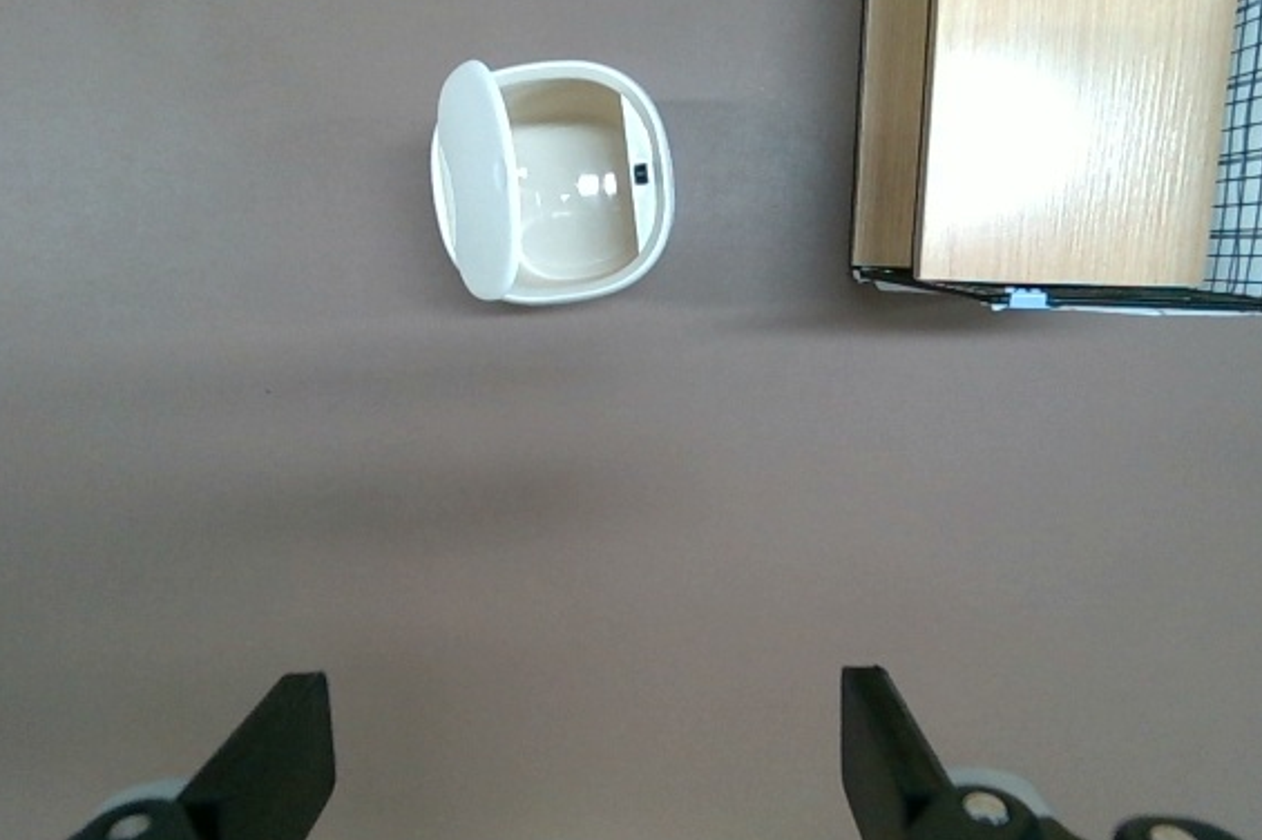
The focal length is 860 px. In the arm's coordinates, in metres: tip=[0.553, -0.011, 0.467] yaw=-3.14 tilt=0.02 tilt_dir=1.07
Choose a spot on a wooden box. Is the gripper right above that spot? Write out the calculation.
Wooden box: at (1066, 50)
Where the gripper would land: (644, 344)
Gap right in the picture ≈ 0.223 m
Gap up in the picture ≈ 0.169 m
Picture right, in the arm's axes = (cos(yaw), sin(yaw)) = (cos(-3.14), sin(-3.14)) = (-1.000, -0.002)
Picture up, in the arm's axes = (-sin(yaw), cos(yaw)) = (0.002, -1.000)
Move = gap right × picture right + gap up × picture up = 0.223 × (-1.000, -0.002) + 0.169 × (0.002, -1.000) = (-0.223, -0.169) m
New position = tip + move = (0.553, -0.011) + (-0.223, -0.169) = (0.330, -0.180) m
Length of the move = √((-0.223)² + (-0.169)²) = 0.280 m
Lined up (within 0.02 m)? 0.280 ≥ 0.02, so no
